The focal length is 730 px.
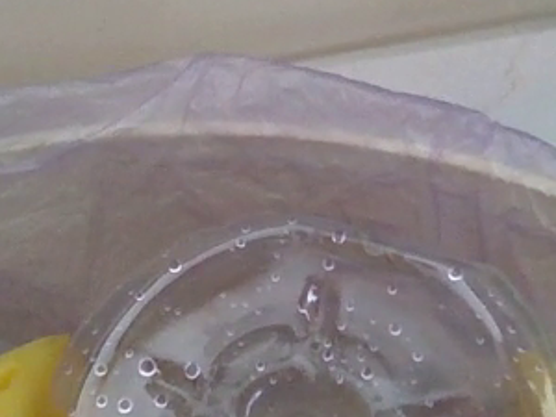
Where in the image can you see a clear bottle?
(303,397)

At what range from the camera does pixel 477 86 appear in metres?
0.514

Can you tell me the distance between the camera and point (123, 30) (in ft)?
1.635

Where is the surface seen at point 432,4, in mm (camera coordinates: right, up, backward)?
(119, 156, -542)

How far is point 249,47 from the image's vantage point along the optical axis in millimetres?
537

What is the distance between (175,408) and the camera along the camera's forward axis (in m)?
0.078

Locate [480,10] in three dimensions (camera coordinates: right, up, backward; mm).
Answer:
(161, 156, -559)

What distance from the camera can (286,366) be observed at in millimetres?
81

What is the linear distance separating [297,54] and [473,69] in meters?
0.133

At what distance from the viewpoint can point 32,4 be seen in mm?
463

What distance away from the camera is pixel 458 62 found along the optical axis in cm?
52.8

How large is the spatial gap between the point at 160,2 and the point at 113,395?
44.1 centimetres

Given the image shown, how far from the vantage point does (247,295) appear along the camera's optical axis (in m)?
0.085
